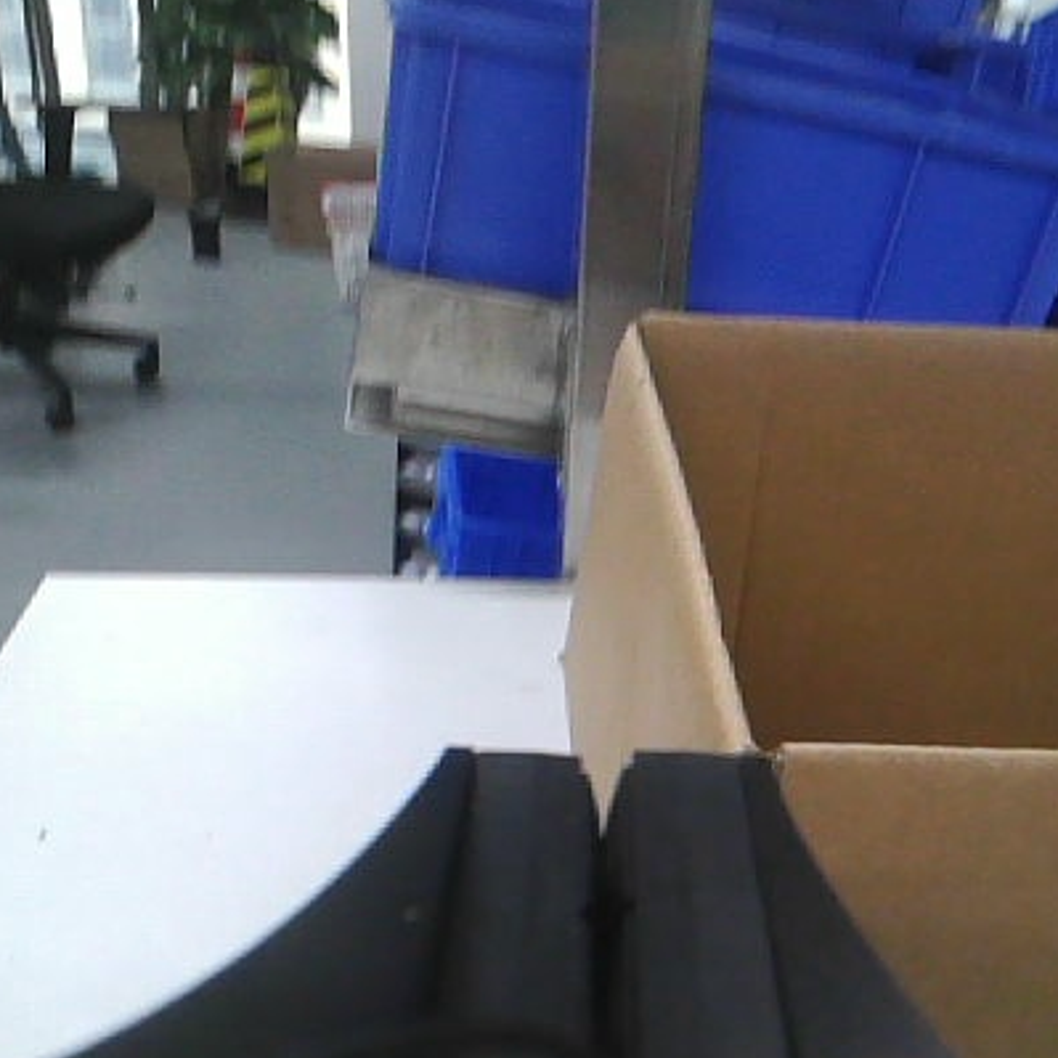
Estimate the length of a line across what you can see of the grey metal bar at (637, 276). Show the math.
Physical size ≈ 6.2 cm
Edge pixels: (582, 273), (685, 280)
Size in the image = √((685 − 582)² + (280 − 273)²) = 103 px
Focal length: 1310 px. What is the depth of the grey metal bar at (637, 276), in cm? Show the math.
Depth = focal length × physical size ÷ size in the image = 1310 × 6.2 ÷ 103 = 78.9 cm
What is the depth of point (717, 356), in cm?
47.5
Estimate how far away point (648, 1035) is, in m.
0.077
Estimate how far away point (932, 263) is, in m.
0.828
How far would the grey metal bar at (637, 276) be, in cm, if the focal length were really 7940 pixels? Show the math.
Depth = focal length × physical size ÷ size in the image = 7940 × 6.2 ÷ 103 = 477.9 cm
